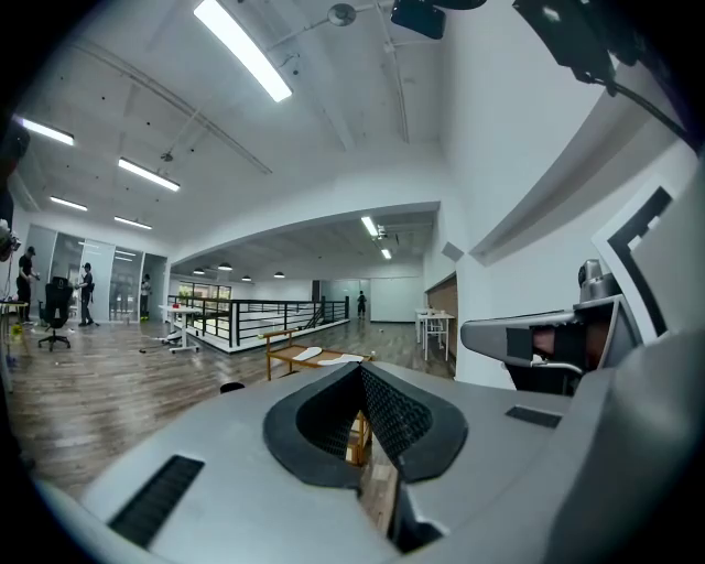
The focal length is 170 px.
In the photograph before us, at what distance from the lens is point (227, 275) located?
16.909 feet

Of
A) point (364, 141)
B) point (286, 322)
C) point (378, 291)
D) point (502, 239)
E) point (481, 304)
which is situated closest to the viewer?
point (502, 239)

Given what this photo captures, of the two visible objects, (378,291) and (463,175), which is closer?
(463,175)

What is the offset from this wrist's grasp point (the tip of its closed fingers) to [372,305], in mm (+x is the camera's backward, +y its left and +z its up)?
(-6694, -649, -916)

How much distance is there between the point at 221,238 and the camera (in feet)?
9.509

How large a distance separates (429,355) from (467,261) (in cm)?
211.2

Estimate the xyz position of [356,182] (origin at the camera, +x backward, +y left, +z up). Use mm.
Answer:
(-2005, 8, 1318)

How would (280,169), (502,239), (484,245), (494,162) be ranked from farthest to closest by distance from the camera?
(280,169) > (484,245) > (502,239) > (494,162)

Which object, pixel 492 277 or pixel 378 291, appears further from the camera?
pixel 378 291

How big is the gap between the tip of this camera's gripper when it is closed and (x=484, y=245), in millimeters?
1541

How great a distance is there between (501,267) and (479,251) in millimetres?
309

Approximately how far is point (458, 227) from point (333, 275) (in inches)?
208.58

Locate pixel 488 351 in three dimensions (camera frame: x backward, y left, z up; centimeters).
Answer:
(-10.6, -10.4, -5.5)

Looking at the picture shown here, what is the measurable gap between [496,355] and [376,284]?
670.8cm

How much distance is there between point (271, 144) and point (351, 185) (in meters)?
1.523

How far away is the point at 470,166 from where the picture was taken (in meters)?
1.049

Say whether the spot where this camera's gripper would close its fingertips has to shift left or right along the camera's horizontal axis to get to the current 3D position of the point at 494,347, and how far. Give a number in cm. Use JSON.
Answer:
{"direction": "right", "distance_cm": 9.7}

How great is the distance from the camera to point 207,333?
304.8 cm

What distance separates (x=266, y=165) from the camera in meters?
2.402

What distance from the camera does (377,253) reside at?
21.774ft

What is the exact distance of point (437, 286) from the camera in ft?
13.592

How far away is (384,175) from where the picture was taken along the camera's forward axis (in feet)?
6.185

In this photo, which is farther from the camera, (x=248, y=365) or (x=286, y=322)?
(x=286, y=322)

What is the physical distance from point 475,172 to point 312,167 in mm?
2276

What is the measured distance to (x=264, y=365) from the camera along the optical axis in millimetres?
2244

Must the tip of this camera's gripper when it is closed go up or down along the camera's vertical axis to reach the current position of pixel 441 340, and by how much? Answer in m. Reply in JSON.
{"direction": "down", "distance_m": 1.272}

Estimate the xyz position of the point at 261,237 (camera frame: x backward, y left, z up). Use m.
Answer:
(-2.693, 1.701, 0.803)
